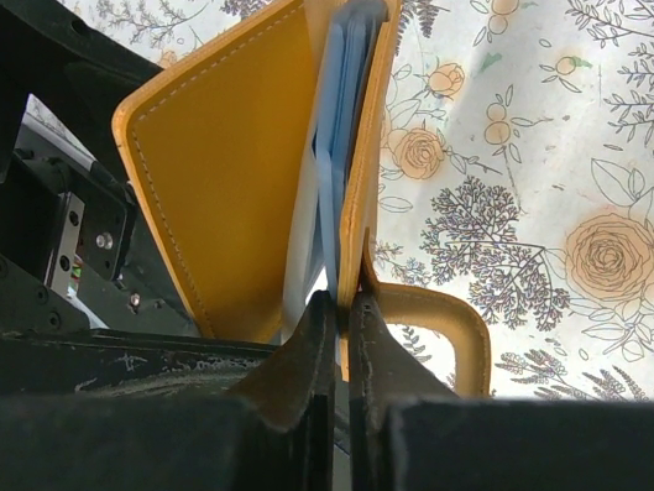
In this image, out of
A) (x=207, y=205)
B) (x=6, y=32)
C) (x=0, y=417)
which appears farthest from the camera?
(x=6, y=32)

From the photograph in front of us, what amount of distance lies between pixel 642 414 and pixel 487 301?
0.799ft

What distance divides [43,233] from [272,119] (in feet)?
0.394

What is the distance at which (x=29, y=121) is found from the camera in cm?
50.3

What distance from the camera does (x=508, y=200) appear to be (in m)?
0.256

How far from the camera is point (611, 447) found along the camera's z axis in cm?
3.1

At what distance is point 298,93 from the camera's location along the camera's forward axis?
133 mm

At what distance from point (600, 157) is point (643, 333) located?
0.079 metres

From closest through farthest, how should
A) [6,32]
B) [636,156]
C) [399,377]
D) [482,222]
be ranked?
[399,377] < [6,32] < [636,156] < [482,222]

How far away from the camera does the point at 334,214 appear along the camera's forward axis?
0.122 meters

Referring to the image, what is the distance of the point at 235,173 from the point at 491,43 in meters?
0.178

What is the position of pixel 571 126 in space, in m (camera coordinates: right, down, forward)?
(0.111, -0.054, 0.236)

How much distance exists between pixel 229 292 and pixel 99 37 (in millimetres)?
100

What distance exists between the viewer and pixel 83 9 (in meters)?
0.445

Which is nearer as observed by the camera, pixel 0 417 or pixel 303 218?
pixel 0 417

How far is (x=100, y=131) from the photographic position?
0.644ft

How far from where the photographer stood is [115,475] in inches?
1.22

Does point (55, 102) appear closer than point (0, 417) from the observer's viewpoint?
No

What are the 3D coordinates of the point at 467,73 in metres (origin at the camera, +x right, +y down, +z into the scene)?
(0.070, -0.086, 0.262)

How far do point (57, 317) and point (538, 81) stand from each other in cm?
22.1

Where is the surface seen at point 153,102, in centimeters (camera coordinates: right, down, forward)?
(-3.5, -2.9, 11.0)

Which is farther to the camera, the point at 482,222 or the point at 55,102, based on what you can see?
the point at 482,222

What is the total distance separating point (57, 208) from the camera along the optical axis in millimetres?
209
